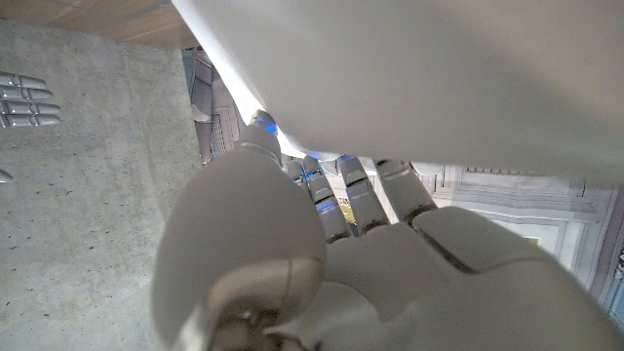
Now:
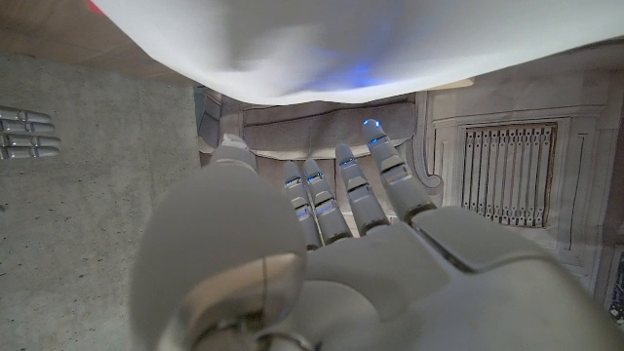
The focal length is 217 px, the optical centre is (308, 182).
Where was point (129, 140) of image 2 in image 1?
[119, 111]
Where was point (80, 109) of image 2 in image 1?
[63, 78]
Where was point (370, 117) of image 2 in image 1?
hidden
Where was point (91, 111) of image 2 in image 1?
[75, 79]
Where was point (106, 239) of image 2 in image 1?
[110, 212]
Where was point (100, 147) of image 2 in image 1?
[91, 119]
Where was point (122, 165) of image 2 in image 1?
[116, 137]
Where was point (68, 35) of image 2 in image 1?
out of view
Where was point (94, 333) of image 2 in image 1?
[111, 299]
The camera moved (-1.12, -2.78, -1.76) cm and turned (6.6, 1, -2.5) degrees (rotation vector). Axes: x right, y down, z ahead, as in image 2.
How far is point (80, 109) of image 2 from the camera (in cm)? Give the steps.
Same point in image 1: (63, 78)
Lens distortion: small, but non-square pixels can throw off triangulation
Depth ≈ 62.4 cm
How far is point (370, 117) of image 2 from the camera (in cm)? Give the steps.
Same point in image 1: hidden, so can't triangulate
Depth ≈ 55.7 cm
